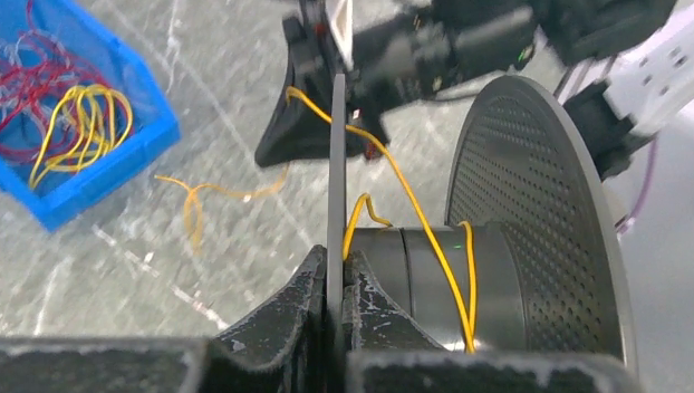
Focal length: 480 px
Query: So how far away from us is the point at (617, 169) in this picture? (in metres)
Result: Approximately 0.488m
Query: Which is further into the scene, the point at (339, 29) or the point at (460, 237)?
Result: The point at (339, 29)
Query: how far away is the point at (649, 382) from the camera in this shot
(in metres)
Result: Approximately 0.494m
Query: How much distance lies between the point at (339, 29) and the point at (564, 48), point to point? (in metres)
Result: Approximately 0.136m
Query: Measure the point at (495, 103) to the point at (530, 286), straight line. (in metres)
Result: Approximately 0.074m
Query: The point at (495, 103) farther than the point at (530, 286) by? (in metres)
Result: Approximately 0.035m
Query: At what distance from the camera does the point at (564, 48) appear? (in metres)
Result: Approximately 0.284m
